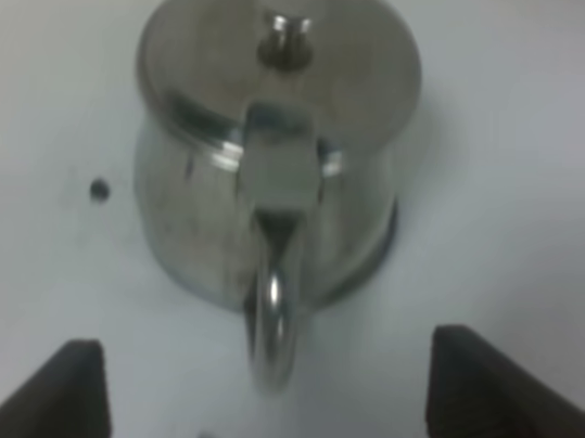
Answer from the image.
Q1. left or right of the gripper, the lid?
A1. right

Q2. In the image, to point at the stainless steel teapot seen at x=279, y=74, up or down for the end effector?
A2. Move the hand up.

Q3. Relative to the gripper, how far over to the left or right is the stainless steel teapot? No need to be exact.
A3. Maybe 0.01 meters to the right.

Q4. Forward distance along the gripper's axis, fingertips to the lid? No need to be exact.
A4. 0.07 meters in the pointing direction.

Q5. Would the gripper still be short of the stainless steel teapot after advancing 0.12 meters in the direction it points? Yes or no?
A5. No.

